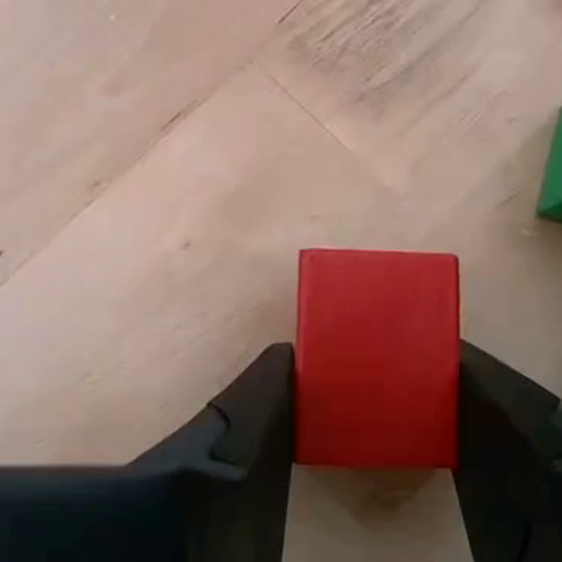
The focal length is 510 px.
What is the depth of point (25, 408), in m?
0.103
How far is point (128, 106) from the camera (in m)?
0.111
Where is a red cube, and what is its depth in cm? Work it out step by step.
Pixel: (377, 345)
Edge pixels: (374, 467), (380, 252)
Apparent span = sqrt((380 - 374)**2 + (467 - 252)**2) = 215 px
Real span ~ 3.8 cm
Depth = focal length * real span / apparent span = 510 * 3.8 / 215 = 9.0 cm
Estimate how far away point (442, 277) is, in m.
0.091
